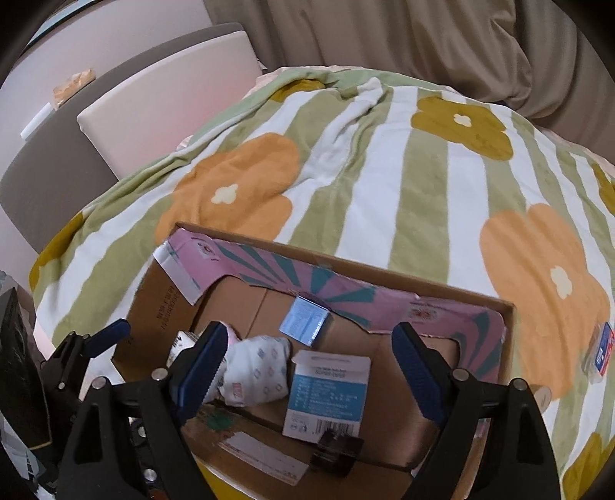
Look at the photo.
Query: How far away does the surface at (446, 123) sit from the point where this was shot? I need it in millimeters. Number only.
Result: 385
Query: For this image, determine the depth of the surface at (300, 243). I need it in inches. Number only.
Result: 12.2
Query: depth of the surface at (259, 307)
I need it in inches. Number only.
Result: 10.3
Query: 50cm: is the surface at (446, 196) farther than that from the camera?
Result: no
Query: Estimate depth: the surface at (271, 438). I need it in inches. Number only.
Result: 6.4
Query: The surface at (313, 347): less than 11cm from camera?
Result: no
